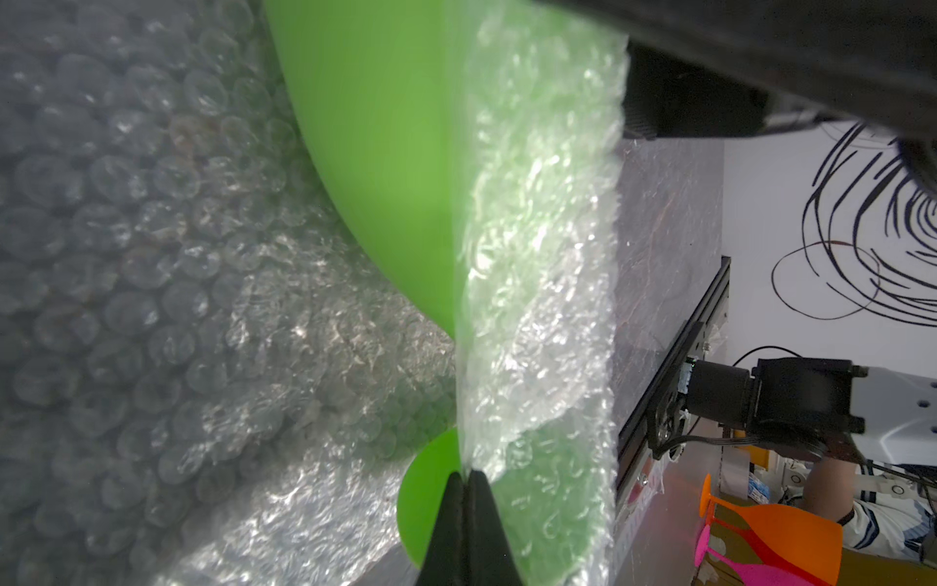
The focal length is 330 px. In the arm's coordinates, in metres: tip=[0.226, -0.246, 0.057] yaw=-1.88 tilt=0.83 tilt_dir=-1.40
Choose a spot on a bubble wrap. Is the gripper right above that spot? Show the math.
Bubble wrap: at (538, 98)
Spot straight below the gripper: (377, 417)
Error right in the picture ≈ -0.014 m, ignoring height (the point only appears right of the landing spot because of the viewpoint)
Error up in the picture ≈ 0.085 m
Picture right, in the arm's axes = (cos(yaw), sin(yaw)) = (cos(-1.88), sin(-1.88)) = (-0.304, -0.953)
Picture up, in the arm's axes = (-sin(yaw), cos(yaw)) = (0.953, -0.304)
Move = error right · picture right + error up · picture up = -0.014 · (-0.304, -0.953) + 0.085 · (0.953, -0.304) = (0.085, -0.012) m
Target = tip + move = (0.226, -0.246) + (0.085, -0.012) = (0.311, -0.258) m
Length of the move = √(0.085² + (-0.012)²) = 0.086 m
Lined up (within 0.02 m)? 0.086 ≥ 0.02, so no
